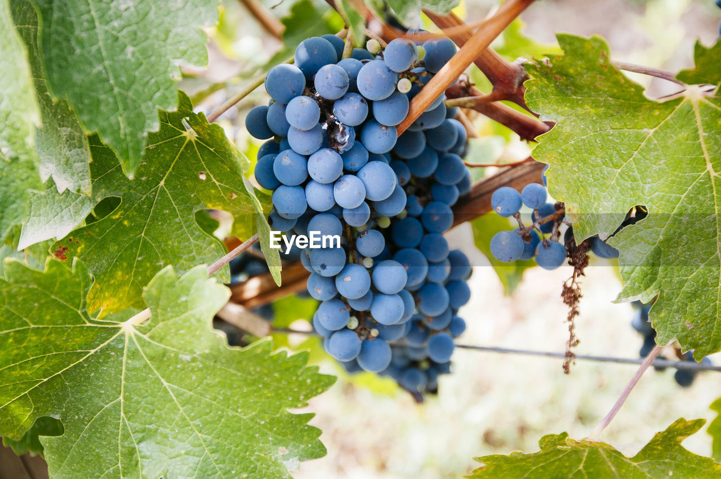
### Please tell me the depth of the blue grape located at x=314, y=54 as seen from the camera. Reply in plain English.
About 237 millimetres.

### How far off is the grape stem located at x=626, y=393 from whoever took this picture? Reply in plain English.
Estimated at 260 millimetres.

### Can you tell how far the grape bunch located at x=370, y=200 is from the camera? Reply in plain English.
It's about 258 millimetres away.

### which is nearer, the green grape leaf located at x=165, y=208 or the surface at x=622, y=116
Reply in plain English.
The surface at x=622, y=116, by the look of it.

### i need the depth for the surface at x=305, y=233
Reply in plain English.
Roughly 255 millimetres.

